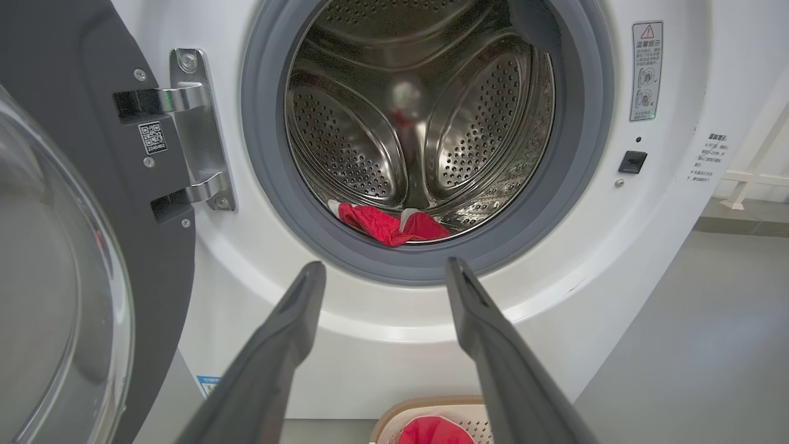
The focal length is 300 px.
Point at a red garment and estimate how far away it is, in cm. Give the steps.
Position in the image: (428, 429)
Edges: (403, 430), (464, 430)
Span in the image = 464 - 403 = 61 px
True span ~ 7.3 cm
Depth = focal length * true span / span in the image = 300 * 7.3 / 61 = 35.9 cm
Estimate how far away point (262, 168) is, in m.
0.26
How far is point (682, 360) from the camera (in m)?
0.60
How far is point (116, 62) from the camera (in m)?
0.16
